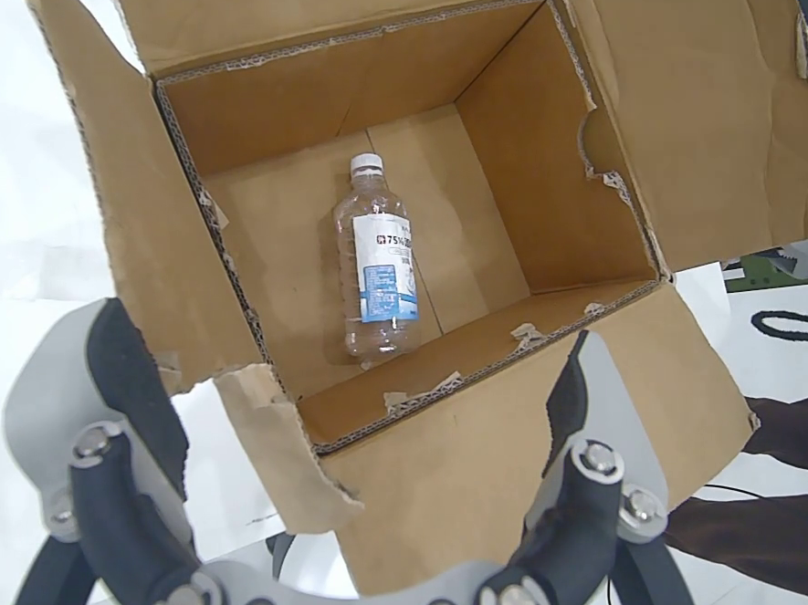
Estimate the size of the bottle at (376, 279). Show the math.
Actual size ≈ 18.7 cm
Edges: (365, 153), (384, 357)
Size in the image = √((384 − 365)² + (357 − 153)²) = 205 px
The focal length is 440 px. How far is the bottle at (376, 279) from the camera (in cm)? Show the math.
Distance = focal length × actual size ÷ size in the image = 440 × 18.7 ÷ 205 = 40.1 cm
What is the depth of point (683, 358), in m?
0.290
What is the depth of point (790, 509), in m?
0.677
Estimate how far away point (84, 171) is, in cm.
36.7
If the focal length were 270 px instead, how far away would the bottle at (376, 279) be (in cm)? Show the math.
Distance = focal length × actual size ÷ size in the image = 270 × 18.7 ÷ 205 = 24.6 cm
